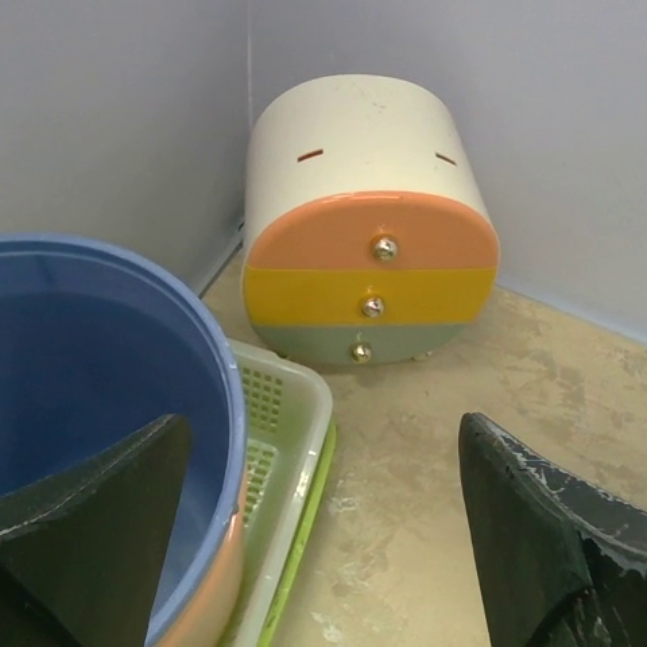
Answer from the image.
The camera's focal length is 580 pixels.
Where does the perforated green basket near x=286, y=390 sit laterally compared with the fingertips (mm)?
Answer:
Left by 54 mm
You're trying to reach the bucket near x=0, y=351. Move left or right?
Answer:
Left
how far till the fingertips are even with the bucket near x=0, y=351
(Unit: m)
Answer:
Around 0.151 m
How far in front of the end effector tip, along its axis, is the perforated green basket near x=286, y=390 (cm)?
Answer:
Around 22.3 cm
